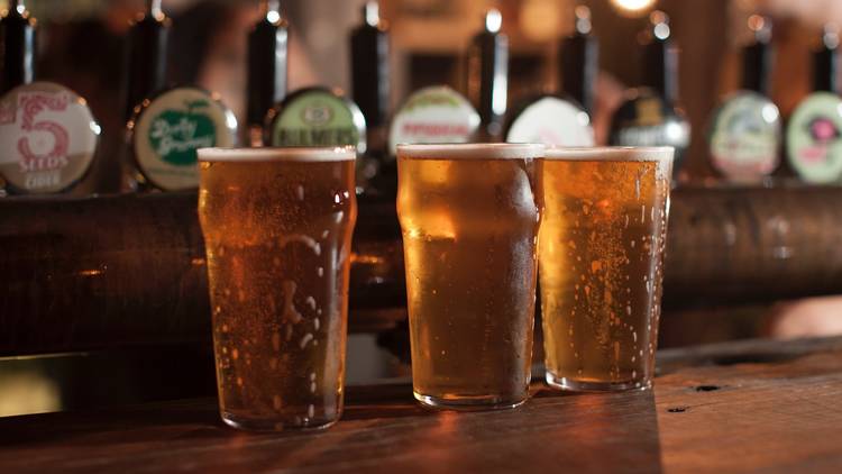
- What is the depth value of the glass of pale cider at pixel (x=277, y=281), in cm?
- ~87.0 cm
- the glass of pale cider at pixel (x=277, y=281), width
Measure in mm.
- ~78 mm
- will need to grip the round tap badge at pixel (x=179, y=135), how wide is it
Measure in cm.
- ~7.2 cm
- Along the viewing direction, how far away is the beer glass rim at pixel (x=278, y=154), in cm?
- ~86.5 cm
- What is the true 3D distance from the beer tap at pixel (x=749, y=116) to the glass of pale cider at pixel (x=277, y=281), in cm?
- ~61.0 cm
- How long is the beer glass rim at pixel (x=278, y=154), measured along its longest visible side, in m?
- ~0.090 m
